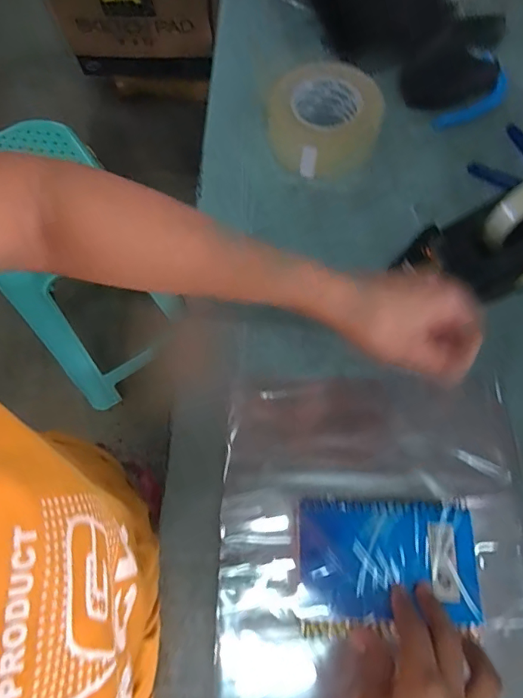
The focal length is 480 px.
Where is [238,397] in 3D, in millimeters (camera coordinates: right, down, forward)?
(-22, 48, 474)

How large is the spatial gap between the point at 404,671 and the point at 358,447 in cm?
19.9

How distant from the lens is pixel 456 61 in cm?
62.9

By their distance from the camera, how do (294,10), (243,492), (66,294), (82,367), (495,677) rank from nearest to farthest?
1. (495,677)
2. (243,492)
3. (294,10)
4. (82,367)
5. (66,294)

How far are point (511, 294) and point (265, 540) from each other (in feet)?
1.152

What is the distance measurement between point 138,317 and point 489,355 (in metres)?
1.193

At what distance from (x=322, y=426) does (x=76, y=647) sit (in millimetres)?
303

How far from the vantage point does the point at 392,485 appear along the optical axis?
433 mm

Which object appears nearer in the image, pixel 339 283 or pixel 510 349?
pixel 339 283

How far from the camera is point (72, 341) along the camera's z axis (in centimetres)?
108.4

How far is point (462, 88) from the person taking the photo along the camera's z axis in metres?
0.619

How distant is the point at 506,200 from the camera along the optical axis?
1.407ft

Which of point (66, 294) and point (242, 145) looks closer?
point (242, 145)

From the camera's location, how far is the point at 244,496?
43.8 centimetres

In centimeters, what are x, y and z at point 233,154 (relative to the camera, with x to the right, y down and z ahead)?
(-3.5, -24.6, 60.4)

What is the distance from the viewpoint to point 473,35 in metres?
0.668

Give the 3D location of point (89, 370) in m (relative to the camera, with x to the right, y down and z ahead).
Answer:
(-0.422, 0.052, 1.173)

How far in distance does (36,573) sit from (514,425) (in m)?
0.409

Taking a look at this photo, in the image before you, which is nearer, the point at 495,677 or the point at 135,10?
the point at 495,677

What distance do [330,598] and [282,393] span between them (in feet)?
0.617

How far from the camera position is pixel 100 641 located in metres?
0.213

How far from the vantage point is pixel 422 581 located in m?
0.348

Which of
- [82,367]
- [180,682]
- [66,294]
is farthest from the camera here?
[66,294]
